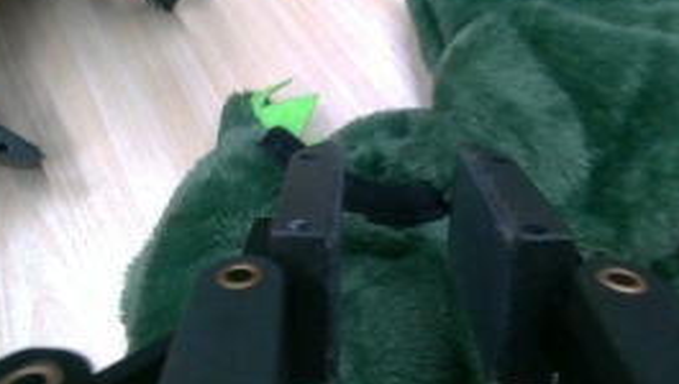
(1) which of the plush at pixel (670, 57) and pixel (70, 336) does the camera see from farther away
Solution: pixel (70, 336)
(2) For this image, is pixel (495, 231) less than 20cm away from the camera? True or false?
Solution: True
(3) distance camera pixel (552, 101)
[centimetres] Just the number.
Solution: 12.9
